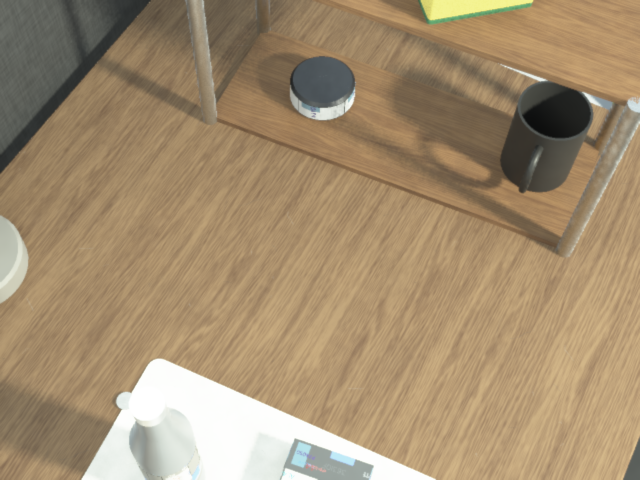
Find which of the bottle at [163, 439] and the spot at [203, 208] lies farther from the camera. The spot at [203, 208].
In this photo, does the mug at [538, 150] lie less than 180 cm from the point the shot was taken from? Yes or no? Yes.
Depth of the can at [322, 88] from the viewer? 121 cm.
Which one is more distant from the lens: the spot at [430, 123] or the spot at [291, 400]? The spot at [430, 123].
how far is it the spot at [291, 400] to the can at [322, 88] 41 cm.
